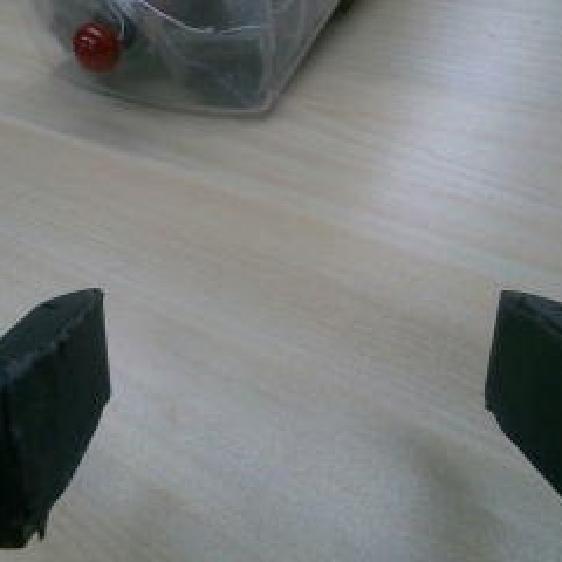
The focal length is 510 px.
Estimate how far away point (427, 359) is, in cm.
13.6
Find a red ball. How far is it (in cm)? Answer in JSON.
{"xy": [97, 45], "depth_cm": 18.6}
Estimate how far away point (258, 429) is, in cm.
12.6
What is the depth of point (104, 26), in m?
0.19
